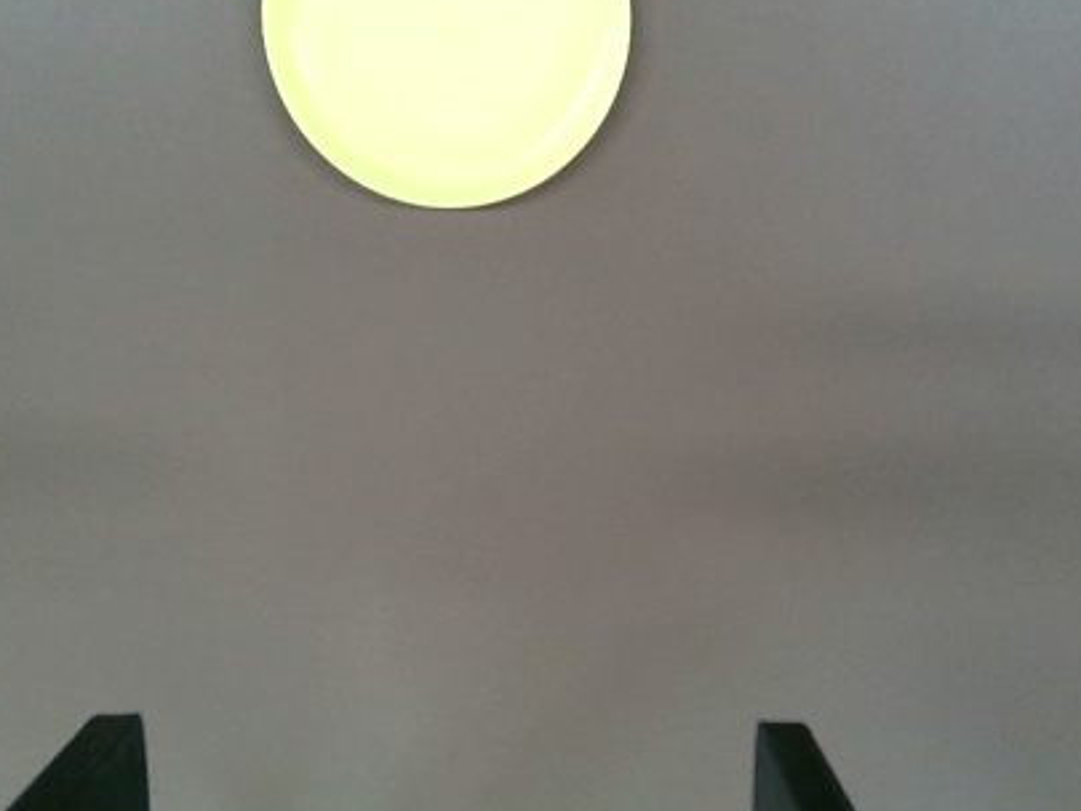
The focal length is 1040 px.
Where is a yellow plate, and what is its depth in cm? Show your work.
Position in the image: (444, 14)
Opposite edges: (262, 16), (631, 16)
Apparent size = 631 - 262 = 369 px
Physical size ≈ 18.7 cm
Depth = focal length * physical size / apparent size = 1040 * 18.7 / 369 = 52.7 cm
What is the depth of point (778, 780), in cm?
13.3
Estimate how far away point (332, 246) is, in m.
0.565
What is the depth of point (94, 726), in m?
0.143
